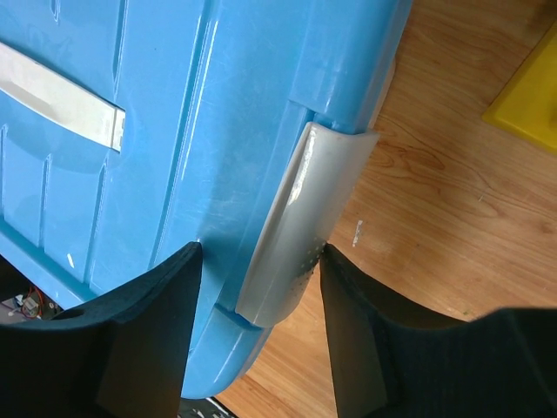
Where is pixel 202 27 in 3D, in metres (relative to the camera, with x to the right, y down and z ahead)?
(-0.026, -0.064, 0.120)

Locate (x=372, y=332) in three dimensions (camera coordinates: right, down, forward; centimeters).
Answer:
(2.0, 2.6, 7.1)

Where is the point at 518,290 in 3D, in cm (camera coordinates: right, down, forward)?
(18.5, 6.4, 25.5)

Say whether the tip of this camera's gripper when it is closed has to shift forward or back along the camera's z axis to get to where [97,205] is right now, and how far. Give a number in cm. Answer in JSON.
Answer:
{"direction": "forward", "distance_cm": 2.0}

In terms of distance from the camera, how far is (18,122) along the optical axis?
0.18m

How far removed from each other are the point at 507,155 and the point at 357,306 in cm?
22.1

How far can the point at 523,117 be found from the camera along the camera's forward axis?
0.718 ft

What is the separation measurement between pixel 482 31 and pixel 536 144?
85 mm

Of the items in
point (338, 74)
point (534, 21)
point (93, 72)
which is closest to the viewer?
point (338, 74)

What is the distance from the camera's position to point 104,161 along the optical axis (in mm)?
160

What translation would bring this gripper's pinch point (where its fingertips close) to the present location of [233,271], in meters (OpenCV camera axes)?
(-0.010, 0.006, -0.014)

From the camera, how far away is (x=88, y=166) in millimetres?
166

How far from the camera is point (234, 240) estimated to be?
0.434 ft

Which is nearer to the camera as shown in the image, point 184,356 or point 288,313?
point 184,356

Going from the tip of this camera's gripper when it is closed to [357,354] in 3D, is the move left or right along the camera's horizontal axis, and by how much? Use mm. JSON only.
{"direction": "right", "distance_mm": 27}

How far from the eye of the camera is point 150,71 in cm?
13.6

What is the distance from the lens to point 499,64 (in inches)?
9.04

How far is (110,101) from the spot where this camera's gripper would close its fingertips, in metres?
0.09

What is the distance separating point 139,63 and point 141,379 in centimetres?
11.7

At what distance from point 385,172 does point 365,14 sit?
0.20 m

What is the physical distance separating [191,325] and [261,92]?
87 millimetres

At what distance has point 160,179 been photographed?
0.15 meters

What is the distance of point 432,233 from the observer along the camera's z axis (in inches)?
10.76

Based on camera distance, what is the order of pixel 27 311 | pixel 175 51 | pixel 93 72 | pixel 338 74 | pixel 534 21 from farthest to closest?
pixel 27 311, pixel 534 21, pixel 93 72, pixel 175 51, pixel 338 74

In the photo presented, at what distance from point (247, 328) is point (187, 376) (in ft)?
0.15

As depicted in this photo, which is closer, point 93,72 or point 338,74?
point 338,74

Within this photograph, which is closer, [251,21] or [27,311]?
[251,21]
